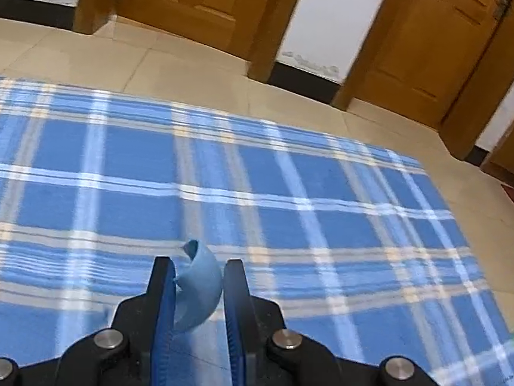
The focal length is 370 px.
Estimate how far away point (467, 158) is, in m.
1.843
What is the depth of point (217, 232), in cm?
22.5
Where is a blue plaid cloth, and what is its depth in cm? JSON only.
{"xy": [89, 198], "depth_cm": 21.8}
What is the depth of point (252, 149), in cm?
30.1
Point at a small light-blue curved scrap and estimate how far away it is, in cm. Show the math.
Pixel: (202, 290)
Endpoints: (198, 325), (200, 241)
Size in pixels = √((200 − 198)² + (325 − 241)²) = 84 px
Actual size ≈ 3.1 cm
Depth = focal length × actual size ÷ size in pixels = 370 × 3.1 ÷ 84 = 13.7 cm
